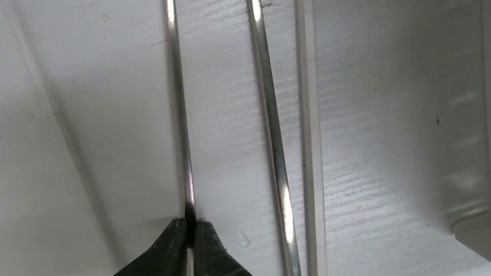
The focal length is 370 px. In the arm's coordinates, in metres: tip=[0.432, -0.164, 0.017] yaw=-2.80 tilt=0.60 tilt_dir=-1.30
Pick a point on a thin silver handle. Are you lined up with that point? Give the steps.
Thin silver handle: pixel (179, 126)
Going straight down, the gripper lands at: (190, 225)
Gap right in the picture ≈ -0.002 m
Gap up in the picture ≈ 0.041 m
Picture right, in the arm's axes = (cos(yaw), sin(yaw)) = (cos(-2.80), sin(-2.80)) = (-0.942, -0.335)
Picture up, in the arm's axes = (-sin(yaw), cos(yaw)) = (0.335, -0.942)
Move = gap right * picture right + gap up * picture up = -0.002 * (-0.942, -0.335) + 0.041 * (0.335, -0.942) = (0.016, -0.038) m
Target = tip + move = (0.432, -0.164) + (0.016, -0.038) = (0.448, -0.202) m
Distance to move = sqrt(0.016^2 + (-0.038)^2) = 0.041 m
Lined up (within 0.02 m)? 0.041 >= 0.02, so no
